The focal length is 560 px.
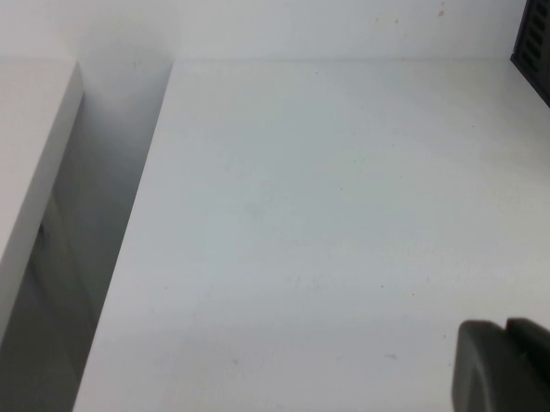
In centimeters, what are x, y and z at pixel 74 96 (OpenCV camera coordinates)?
(-19.8, -10.9, 56.3)

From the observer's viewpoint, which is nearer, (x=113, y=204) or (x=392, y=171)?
(x=392, y=171)

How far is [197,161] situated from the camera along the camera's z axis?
447mm

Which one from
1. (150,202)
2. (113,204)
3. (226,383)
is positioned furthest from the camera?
(113,204)

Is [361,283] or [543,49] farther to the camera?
[543,49]

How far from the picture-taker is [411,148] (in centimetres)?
46.6

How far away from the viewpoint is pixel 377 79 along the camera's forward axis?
55.5 cm

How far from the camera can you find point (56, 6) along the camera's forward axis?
538mm

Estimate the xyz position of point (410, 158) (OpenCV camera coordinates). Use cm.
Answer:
(10.9, -3.9, 45.4)

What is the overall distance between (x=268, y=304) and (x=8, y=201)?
21.2 centimetres

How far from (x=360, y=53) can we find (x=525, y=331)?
1.677ft

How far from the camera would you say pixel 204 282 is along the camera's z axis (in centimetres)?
34.7

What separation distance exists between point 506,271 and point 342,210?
4.55 inches

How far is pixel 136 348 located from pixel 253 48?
0.359m

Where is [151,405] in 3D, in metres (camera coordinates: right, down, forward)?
(-0.062, 0.100, 0.282)

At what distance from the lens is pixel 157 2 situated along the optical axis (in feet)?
1.761

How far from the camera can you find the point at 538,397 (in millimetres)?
79

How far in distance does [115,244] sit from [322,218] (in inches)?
16.80

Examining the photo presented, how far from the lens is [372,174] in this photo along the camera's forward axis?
0.436 meters

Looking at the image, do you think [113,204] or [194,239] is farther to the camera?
[113,204]

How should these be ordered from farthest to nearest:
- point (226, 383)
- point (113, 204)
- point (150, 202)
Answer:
point (113, 204)
point (150, 202)
point (226, 383)

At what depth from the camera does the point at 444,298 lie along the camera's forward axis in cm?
34.0

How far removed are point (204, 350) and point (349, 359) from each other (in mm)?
80
